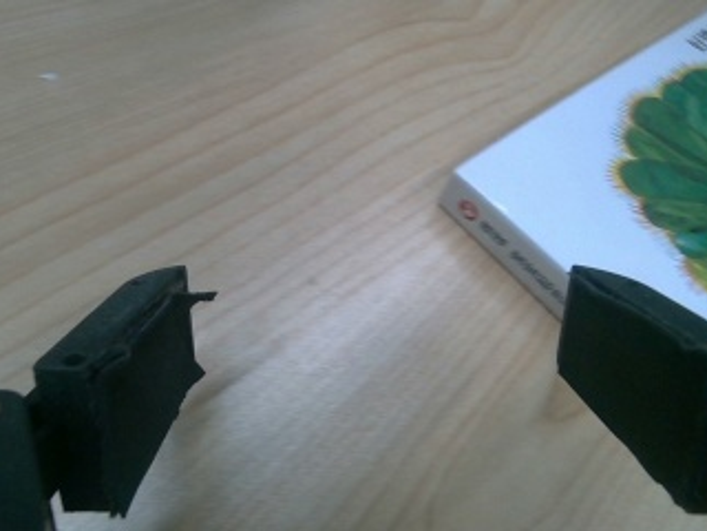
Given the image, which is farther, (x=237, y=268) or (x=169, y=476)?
(x=237, y=268)

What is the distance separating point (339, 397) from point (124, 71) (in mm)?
130

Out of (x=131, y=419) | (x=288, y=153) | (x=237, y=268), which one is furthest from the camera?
(x=288, y=153)

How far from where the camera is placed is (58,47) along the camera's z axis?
15.9 centimetres

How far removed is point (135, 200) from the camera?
0.444 ft

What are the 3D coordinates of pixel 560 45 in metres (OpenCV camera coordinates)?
(0.084, -0.090, 0.200)

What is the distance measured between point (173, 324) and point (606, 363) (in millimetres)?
71

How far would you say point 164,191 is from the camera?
138mm

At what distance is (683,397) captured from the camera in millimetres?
64

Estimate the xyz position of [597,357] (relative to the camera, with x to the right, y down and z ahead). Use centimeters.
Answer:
(4.0, 1.5, 8.0)

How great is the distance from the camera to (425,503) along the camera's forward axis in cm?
10.9

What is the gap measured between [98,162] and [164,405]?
0.09m

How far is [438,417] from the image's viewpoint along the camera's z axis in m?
0.12

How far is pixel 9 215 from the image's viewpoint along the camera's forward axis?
5.00 inches

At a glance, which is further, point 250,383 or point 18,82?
point 18,82

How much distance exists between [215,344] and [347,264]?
42mm

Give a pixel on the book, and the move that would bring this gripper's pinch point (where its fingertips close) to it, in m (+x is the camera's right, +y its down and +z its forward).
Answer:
(630,167), offset (0.080, -0.037, 0.034)

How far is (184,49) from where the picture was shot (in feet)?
0.55
